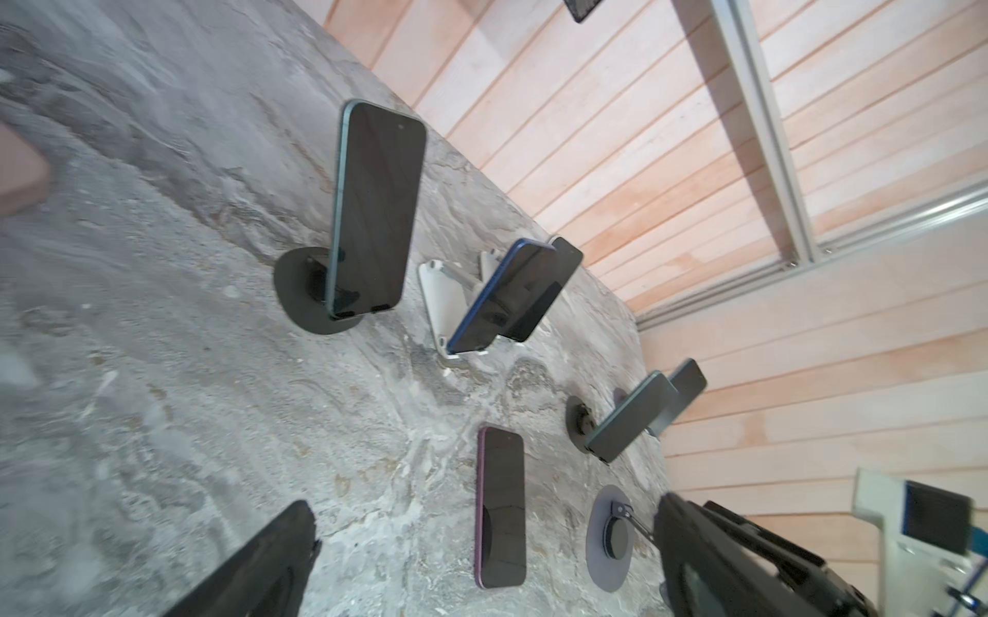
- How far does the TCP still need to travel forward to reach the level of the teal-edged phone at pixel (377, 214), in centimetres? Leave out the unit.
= 20.7
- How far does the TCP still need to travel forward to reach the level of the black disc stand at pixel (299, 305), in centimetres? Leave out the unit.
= 21.9
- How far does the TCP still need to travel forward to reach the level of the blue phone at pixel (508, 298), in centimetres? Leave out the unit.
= 28.4
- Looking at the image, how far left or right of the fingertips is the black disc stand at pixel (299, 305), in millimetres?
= left: 160
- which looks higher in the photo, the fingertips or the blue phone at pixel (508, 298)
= the blue phone at pixel (508, 298)
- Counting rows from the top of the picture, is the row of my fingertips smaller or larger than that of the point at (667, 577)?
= smaller
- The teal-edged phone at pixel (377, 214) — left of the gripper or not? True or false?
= true
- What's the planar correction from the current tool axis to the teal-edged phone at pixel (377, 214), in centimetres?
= left: 7.8, up: 3.6
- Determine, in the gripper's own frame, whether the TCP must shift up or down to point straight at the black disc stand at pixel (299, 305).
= down
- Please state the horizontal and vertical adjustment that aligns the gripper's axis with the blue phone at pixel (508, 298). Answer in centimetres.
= right: 3.1, down: 6.4
